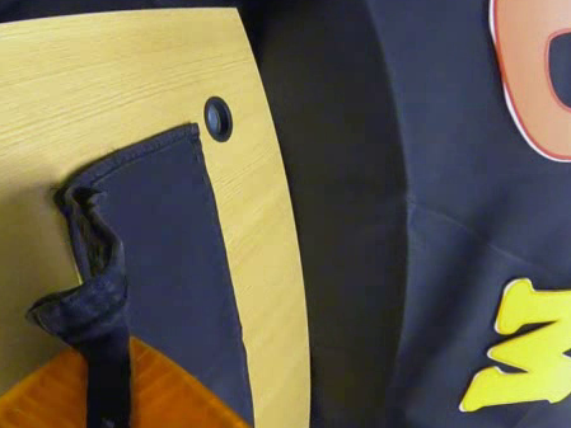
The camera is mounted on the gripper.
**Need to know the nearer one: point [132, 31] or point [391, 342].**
Point [132, 31]

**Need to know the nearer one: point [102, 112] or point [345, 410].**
Point [102, 112]

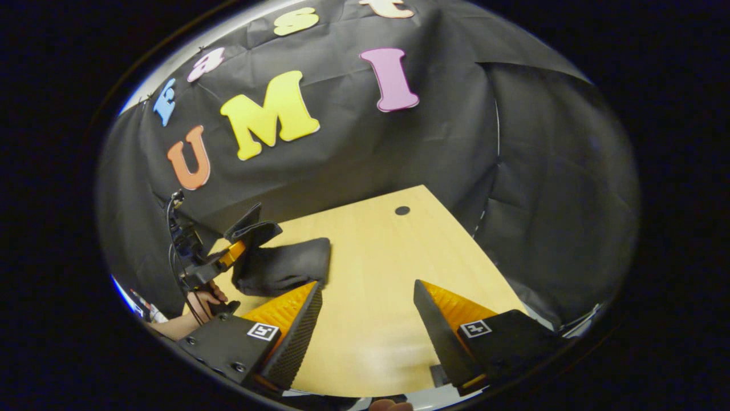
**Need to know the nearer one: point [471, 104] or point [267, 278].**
Point [267, 278]

